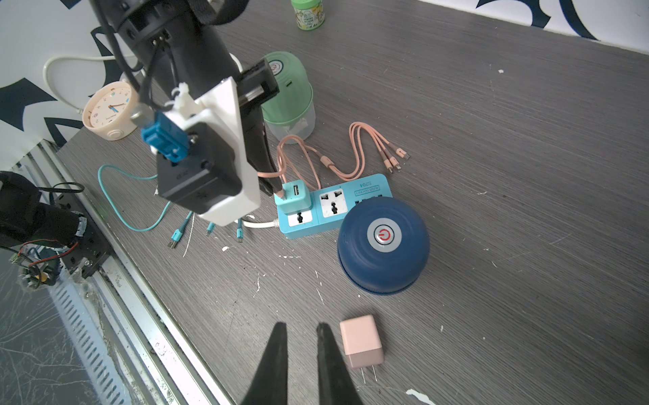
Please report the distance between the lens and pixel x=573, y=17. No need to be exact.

0.37 m

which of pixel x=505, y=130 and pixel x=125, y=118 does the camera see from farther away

pixel x=125, y=118

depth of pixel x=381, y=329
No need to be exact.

0.28 m

